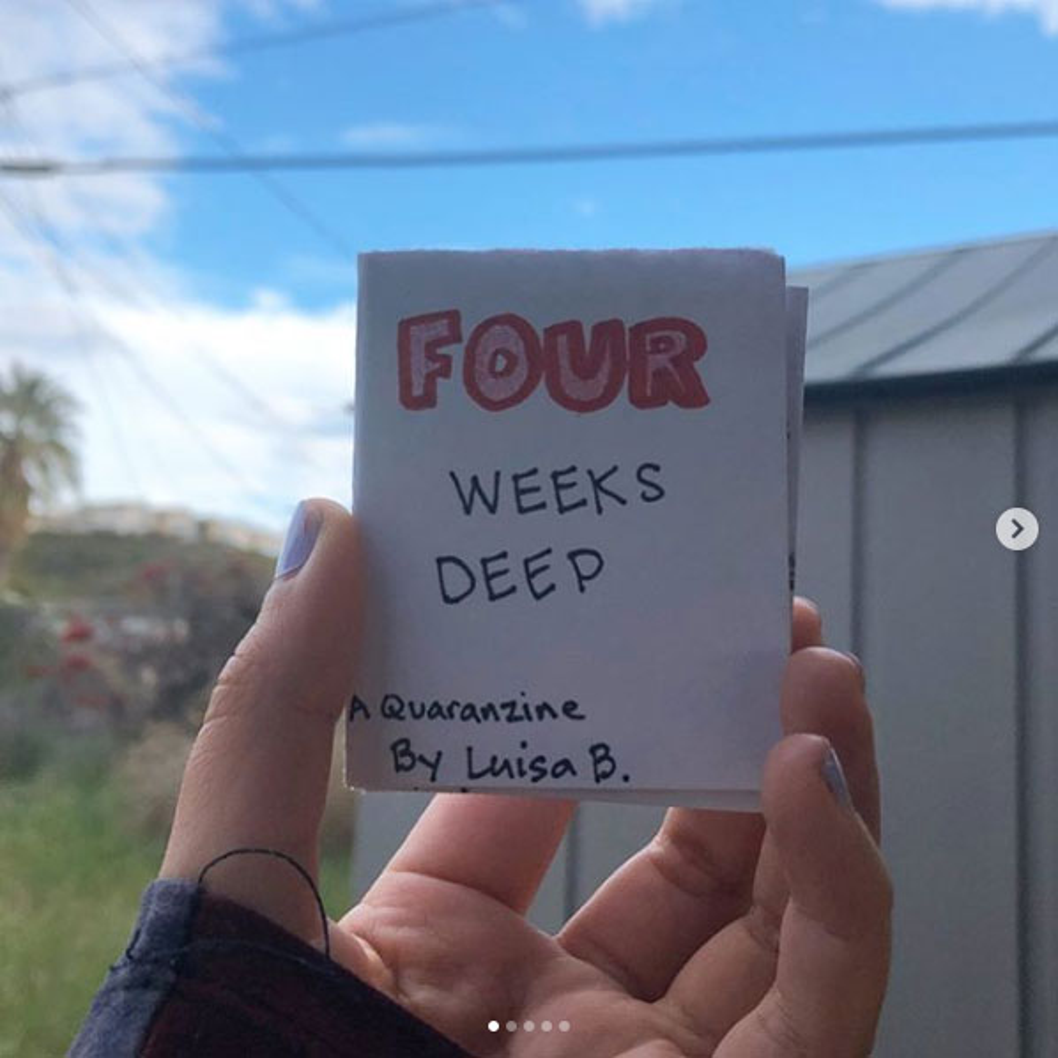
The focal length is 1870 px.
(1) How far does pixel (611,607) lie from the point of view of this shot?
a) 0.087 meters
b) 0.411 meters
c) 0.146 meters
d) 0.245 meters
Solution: d) 0.245 meters
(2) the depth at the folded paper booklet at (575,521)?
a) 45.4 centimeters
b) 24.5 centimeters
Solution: b) 24.5 centimeters
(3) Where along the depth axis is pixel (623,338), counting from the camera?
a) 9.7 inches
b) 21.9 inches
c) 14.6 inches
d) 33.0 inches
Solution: a) 9.7 inches
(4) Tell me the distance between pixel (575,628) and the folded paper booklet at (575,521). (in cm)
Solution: 1.4 centimeters.
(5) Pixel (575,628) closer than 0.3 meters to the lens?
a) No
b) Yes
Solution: b) Yes
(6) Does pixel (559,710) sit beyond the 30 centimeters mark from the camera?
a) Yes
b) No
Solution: b) No
